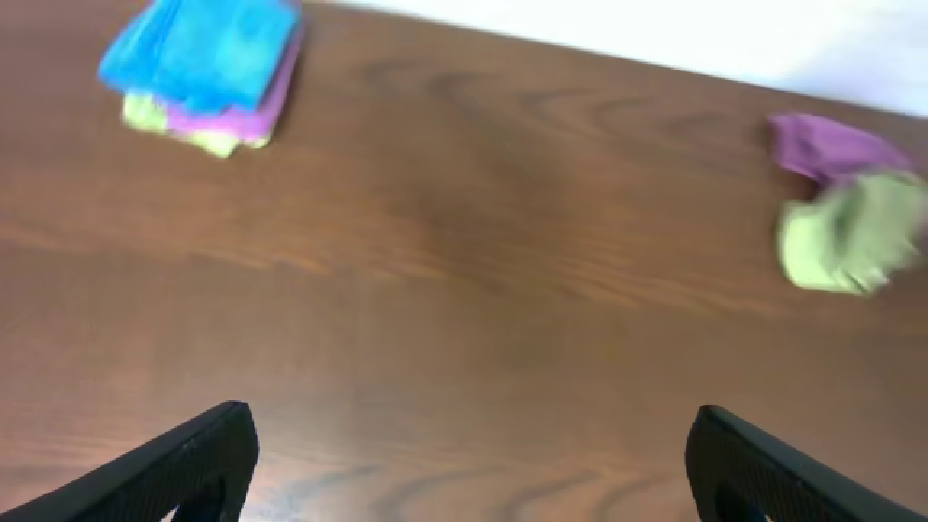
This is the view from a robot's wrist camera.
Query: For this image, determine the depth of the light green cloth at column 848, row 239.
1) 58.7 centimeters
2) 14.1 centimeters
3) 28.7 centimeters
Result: 1
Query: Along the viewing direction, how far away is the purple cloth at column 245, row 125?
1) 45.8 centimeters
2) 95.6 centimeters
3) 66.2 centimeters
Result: 1
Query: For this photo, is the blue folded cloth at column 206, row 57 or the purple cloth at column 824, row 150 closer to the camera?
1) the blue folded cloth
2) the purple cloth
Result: 1
